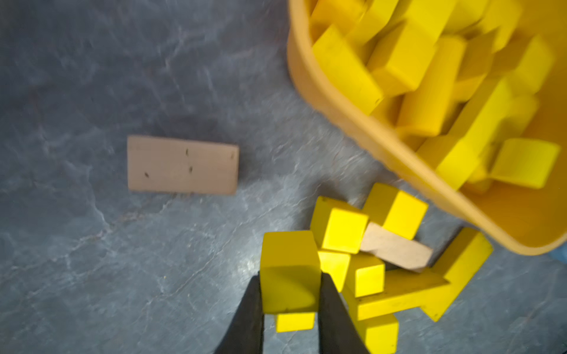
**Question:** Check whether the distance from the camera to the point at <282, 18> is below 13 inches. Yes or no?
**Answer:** yes

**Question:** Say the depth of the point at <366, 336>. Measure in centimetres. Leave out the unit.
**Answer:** 16.6

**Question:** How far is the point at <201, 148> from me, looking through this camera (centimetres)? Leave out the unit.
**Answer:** 11.7

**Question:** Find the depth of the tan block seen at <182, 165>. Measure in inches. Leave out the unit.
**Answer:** 4.6

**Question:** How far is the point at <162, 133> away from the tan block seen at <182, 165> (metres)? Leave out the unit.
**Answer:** 0.040

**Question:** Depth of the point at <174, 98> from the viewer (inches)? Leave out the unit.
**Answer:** 5.4

